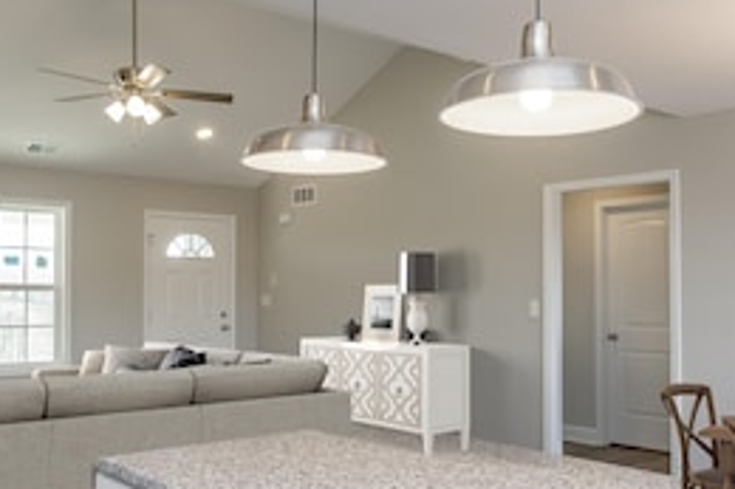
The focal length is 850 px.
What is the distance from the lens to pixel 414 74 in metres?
7.53

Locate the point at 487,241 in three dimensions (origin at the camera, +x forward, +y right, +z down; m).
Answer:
(6.96, 0.98, -0.02)

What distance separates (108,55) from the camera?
6.46 meters

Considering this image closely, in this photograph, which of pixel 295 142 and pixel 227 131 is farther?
pixel 227 131

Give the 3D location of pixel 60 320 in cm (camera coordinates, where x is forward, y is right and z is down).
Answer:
(795, -288, 72)

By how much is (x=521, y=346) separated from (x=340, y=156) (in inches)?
183

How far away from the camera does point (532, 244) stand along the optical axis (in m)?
6.60

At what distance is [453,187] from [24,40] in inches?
138

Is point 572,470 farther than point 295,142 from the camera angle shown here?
Yes

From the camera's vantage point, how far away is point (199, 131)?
766 centimetres

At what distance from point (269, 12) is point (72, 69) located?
1.57m

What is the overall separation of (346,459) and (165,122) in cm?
564

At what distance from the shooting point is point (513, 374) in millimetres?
6728

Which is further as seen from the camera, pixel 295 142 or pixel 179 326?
pixel 179 326

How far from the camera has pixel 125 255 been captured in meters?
8.32

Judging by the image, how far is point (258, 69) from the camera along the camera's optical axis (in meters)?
7.22

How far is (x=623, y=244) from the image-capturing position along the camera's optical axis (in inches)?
286

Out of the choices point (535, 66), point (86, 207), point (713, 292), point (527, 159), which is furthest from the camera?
point (86, 207)

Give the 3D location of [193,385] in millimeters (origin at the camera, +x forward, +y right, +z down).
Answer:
(4474, -924, 754)

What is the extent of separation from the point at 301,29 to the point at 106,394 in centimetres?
377

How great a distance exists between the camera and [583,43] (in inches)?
155

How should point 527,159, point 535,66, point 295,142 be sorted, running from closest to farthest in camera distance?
point 535,66 < point 295,142 < point 527,159

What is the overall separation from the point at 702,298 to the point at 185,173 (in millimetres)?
5200
